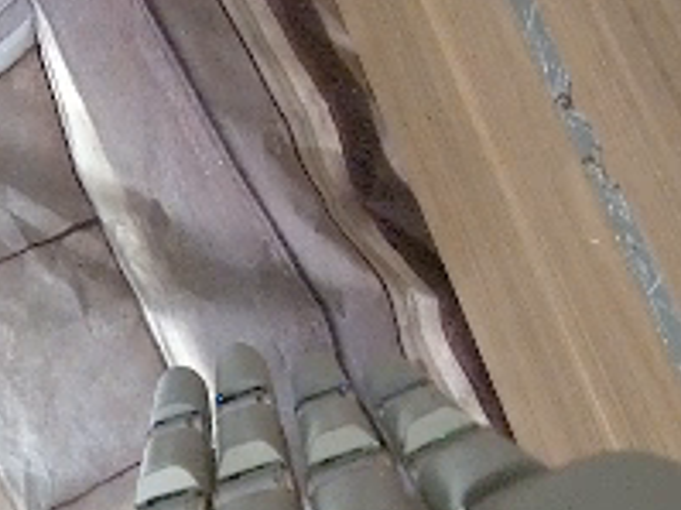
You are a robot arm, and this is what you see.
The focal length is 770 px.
Looking at this photo, what's the depth of the point at 268,196? No need to be exact.
59 cm
Is the point at 542,22 nearer than 20 cm to the camera or not? Reply YES or NO.
NO
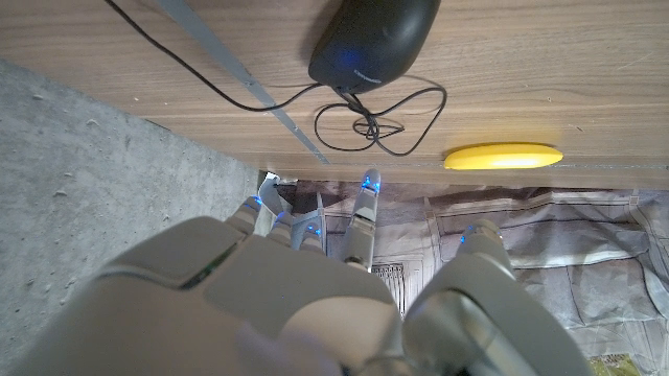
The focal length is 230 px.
Looking at this photo, what's the depth of the toy banana near 502,157? No need to be exact.
34 cm
Is the point at 422,76 nearer than 10 cm to the camera or not? Reply YES or NO.
NO
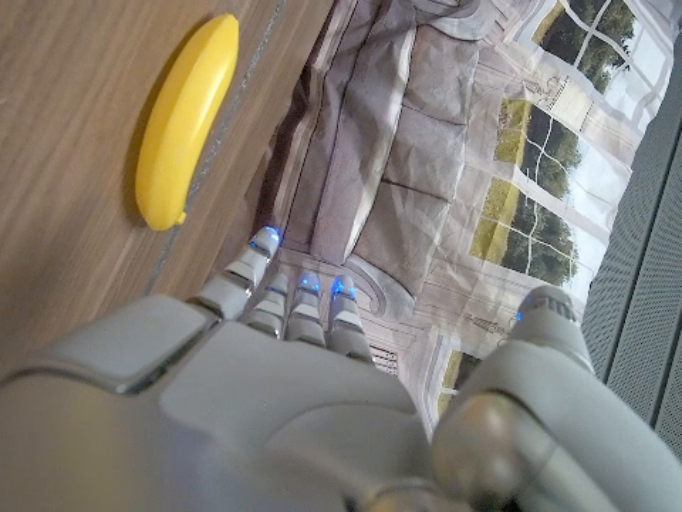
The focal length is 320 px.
Looking at this photo, what's the depth of the banana near 182,121? No need to be exact.
20 cm
Is the point at 434,177 nearer than 30 cm to the camera or not? Reply YES or NO.
NO
